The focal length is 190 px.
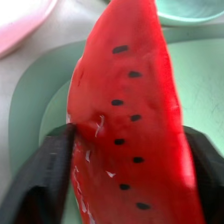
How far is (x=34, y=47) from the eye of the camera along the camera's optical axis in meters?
0.133

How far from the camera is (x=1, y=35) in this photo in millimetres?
125

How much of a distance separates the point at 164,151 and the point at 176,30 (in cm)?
16.0

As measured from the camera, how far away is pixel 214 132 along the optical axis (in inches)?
6.37

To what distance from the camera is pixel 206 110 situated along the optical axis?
166 mm

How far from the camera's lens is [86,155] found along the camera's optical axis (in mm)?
94

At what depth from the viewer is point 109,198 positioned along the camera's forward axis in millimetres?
82

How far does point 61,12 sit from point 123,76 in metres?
0.114

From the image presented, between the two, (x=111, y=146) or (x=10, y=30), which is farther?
(x=10, y=30)

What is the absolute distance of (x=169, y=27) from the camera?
0.593 ft

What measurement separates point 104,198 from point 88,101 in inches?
1.81

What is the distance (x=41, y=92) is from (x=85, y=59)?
0.049 meters

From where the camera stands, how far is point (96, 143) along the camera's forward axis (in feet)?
0.283

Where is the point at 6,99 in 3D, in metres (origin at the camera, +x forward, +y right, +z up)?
(0.118, -0.070, 0.008)

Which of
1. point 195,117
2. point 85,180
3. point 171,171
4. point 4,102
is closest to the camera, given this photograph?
point 171,171

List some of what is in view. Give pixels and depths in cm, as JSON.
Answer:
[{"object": "wedge", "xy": [131, 108], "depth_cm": 7.0}]

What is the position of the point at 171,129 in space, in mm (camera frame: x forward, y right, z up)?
(60, 19, -6)

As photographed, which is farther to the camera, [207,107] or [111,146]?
[207,107]
